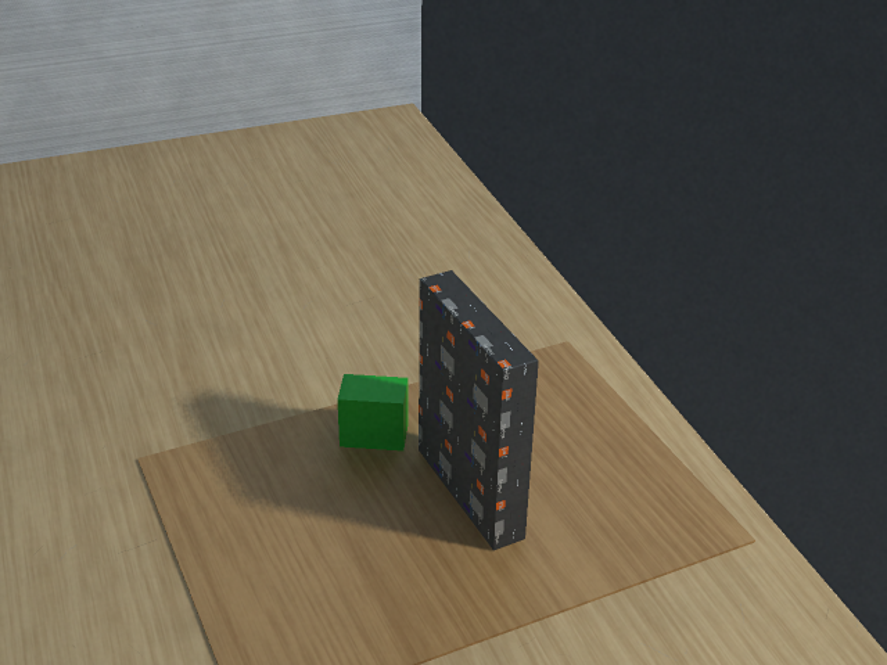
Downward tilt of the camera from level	35 deg
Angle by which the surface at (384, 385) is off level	0 deg
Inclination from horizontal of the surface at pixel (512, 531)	90 deg
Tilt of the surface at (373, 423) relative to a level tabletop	90 deg
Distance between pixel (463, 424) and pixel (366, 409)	115mm
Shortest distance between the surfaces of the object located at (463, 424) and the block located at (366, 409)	13mm
